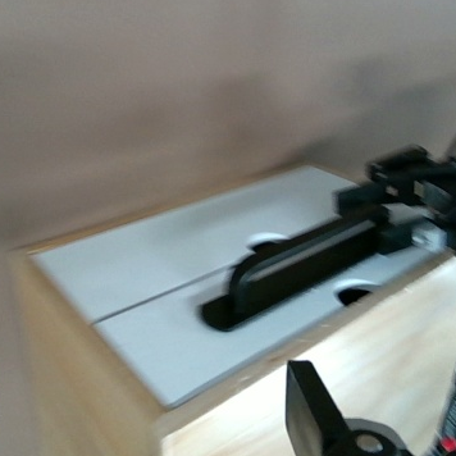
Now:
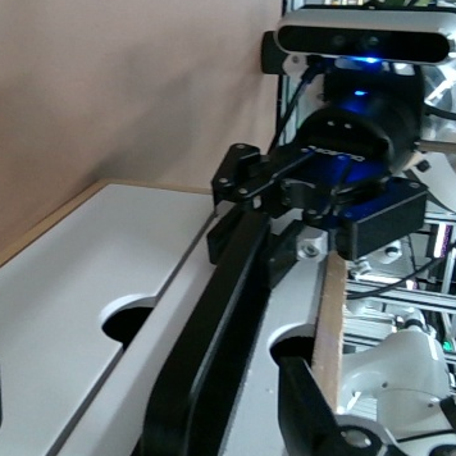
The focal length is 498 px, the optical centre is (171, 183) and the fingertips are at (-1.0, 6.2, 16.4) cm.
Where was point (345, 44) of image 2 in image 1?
out of view
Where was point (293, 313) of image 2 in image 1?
[373, 275]
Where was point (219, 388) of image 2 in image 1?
[284, 287]
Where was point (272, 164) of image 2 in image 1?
[426, 167]
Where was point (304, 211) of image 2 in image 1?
[431, 211]
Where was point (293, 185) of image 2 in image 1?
[428, 187]
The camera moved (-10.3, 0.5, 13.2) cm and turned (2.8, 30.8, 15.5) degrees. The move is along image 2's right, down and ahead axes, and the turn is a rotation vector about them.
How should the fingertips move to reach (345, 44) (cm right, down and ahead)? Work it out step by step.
Match in image 1: out of view, so can't triangulate
Depth: about 32.9 cm
Right of the camera = (x - centre x) * depth / focal length = (345 - 171) * 32.9 / 498 = 11.5 cm
Down from the camera = (y - centre y) * depth / focal length = (44 - 183) * 32.9 / 498 = -9.2 cm
From the fingertips = (right, down, depth) - fingertips = (11.5, -9.2, 32.9) - (-1.0, 6.2, 16.4) = (12.5, -15.4, 16.5) cm
Is that point where the fingertips would close? no
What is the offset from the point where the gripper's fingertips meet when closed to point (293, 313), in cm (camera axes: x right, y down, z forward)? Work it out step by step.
Match in image 1: (373, 275)
Lens distortion: small
With the camera's turn undone = (373, 275) rotated by (-2.8, -30.8, -15.5) degrees = (117, 274)
Disparity in x = 117 - 293 = -176 px
Pixels from centre = 117 - 171 = -54 px
Depth = (focal length * move right - pixels from centre * move ahead) / disparity = (498 * (-10.3) - (-54) * 13.2) / (-176) = (-5129.4 - (-712.8)) / (-176) = -4416.6 / (-176) = 25.1 cm
Right of the camera = (x - centre x) * depth / focal length = (293 - 171) * 25.1 / 498 = 6.1 cm
Down from the camera = (y - centre y) * depth / focal length = (313 - 183) * 25.1 / 498 = 6.6 cm
From the fingertips = (right, down, depth) - fingertips = (6.1, 6.6, 25.1) - (-1.0, 6.2, 16.4) = (7.1, 0.4, 8.7) cm
Is that point where the fingertips would close? no
